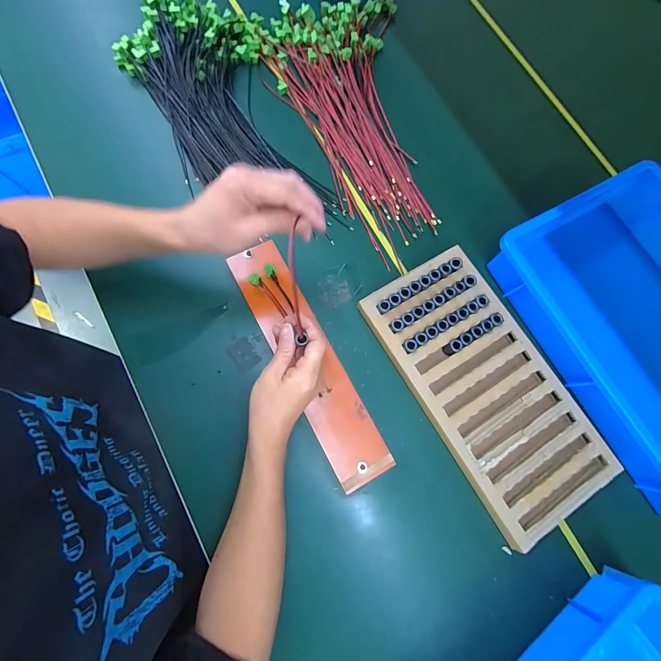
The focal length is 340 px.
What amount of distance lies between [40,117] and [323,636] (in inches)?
35.46

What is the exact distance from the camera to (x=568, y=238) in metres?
0.53

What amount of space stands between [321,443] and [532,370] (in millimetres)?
293

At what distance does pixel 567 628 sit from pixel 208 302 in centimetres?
56.1

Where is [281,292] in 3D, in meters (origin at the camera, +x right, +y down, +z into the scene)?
(-0.067, -0.051, 0.453)

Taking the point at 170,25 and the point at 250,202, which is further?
the point at 170,25

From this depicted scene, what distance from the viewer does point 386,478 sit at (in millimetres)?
419

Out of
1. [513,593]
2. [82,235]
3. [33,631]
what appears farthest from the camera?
[513,593]

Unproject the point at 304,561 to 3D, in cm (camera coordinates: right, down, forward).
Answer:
(-3.0, 26.7, 38.6)

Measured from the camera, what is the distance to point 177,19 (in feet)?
1.69

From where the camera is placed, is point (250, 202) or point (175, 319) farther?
point (175, 319)

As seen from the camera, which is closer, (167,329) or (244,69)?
(167,329)

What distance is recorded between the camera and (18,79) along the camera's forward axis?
55.2 centimetres

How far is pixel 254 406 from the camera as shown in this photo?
14.14 inches

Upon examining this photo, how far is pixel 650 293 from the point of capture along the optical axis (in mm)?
540

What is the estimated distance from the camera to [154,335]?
43.5cm

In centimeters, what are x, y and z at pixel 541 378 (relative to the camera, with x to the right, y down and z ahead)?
(28.0, 6.4, 44.6)

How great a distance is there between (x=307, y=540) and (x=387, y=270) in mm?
364

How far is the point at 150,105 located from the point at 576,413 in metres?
0.84

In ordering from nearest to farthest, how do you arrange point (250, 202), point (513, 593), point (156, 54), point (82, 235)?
point (250, 202) → point (82, 235) → point (513, 593) → point (156, 54)

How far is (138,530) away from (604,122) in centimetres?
116.6

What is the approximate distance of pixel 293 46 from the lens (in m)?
0.55

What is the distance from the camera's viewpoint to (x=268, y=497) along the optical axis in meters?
0.35
